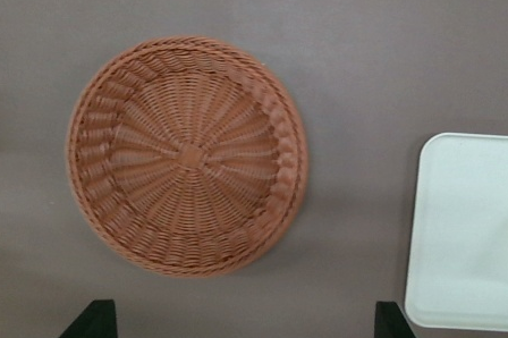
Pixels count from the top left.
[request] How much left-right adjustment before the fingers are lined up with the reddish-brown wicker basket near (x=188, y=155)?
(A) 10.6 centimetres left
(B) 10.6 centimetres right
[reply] (A) 10.6 centimetres left
